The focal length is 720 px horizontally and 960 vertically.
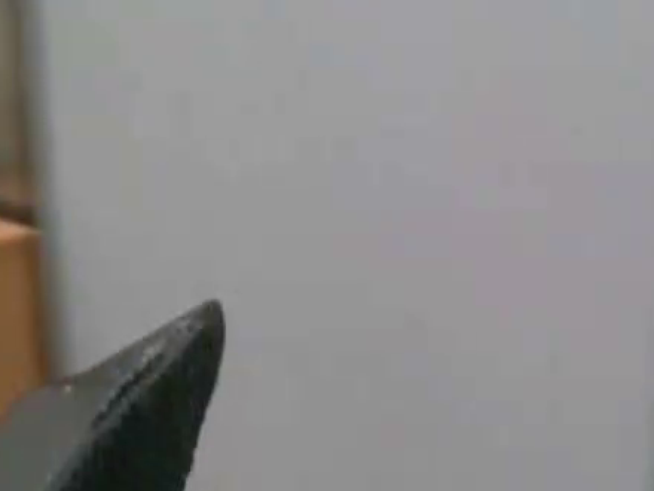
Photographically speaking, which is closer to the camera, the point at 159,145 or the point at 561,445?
the point at 561,445

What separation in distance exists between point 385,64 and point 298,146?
69mm

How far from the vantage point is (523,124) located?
1.114 feet

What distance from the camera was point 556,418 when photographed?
1.171 feet

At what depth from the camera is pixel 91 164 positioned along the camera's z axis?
52.7 cm

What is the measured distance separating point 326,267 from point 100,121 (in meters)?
0.18

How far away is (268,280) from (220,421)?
0.312ft

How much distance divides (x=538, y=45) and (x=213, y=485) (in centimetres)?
32.7

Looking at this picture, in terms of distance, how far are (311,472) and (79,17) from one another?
0.861 ft

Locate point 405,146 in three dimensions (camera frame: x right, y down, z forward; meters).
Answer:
(0.042, -0.039, 0.382)

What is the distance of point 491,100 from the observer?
1.139 feet

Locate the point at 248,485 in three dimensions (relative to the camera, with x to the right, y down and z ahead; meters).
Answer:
(-0.051, 0.122, 0.501)

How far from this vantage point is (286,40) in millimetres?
414

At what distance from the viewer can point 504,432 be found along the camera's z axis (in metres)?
0.38

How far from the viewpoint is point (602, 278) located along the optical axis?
329mm

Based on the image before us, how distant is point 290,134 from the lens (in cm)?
42.4

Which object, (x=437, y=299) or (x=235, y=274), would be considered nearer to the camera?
(x=437, y=299)

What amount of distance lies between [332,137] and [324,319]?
8.2 cm

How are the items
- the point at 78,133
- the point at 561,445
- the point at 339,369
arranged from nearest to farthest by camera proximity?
the point at 561,445 → the point at 339,369 → the point at 78,133

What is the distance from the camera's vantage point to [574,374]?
13.65 inches

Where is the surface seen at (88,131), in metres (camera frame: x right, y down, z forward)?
(-0.152, -0.055, 0.523)

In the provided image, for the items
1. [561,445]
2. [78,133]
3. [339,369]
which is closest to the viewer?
[561,445]
